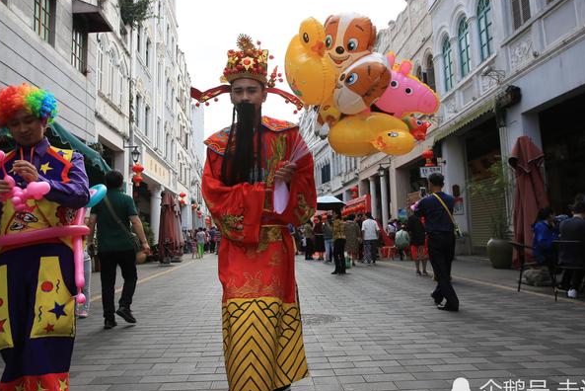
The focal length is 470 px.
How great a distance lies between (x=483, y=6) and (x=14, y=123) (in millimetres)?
15373

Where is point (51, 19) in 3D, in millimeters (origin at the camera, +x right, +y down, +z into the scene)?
(-6595, -4824, 12597)

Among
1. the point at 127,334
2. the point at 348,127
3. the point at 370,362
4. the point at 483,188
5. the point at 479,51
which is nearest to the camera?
the point at 370,362

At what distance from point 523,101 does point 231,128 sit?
11433mm

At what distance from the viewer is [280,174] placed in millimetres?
2784

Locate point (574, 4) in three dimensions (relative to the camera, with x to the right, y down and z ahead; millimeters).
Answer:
(6014, -4078, 10262)

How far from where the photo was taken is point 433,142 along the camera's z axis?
18354 mm

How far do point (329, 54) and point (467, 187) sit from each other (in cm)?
1031

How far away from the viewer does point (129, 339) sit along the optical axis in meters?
5.18

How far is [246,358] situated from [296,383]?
3.54 ft

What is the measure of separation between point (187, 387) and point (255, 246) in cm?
136

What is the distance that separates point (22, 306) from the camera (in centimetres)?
229

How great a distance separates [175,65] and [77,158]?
3425 centimetres

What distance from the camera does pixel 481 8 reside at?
14951 millimetres

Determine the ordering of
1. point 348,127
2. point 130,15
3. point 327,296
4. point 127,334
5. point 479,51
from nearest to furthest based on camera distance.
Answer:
point 127,334
point 348,127
point 327,296
point 479,51
point 130,15

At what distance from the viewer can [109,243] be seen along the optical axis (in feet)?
18.9

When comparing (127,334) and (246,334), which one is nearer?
(246,334)

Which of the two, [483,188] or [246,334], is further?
[483,188]

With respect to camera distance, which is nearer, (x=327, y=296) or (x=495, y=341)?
(x=495, y=341)

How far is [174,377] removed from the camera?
12.2 feet

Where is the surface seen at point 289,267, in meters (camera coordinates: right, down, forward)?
(-0.02, 0.45, 3.00)

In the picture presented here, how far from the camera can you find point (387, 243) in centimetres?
2116

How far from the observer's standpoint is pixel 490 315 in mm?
6163
